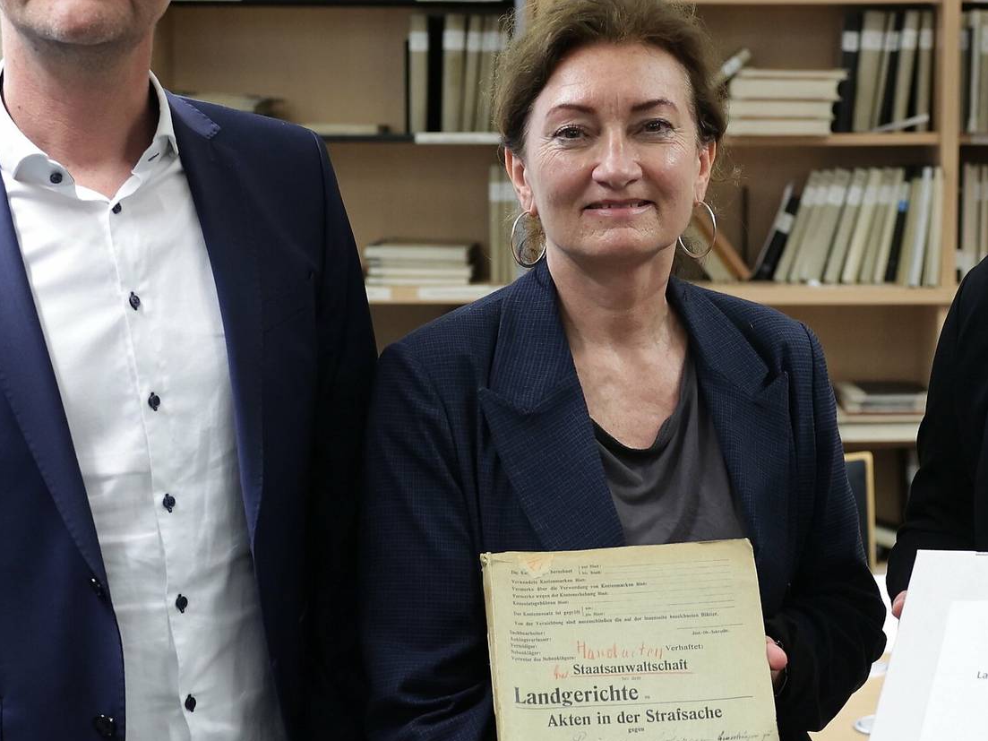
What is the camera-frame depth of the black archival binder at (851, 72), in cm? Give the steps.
Edge pixels: (852, 12), (843, 132)
Real span across the view ≈ 39.0 cm
Span in the image = √((852 - 843)² + (132 - 12)²) = 120 px
Focal length ≈ 1480 px
Distance = focal length × real span / span in the image = 1480 × 39.0 / 120 = 481.0 cm
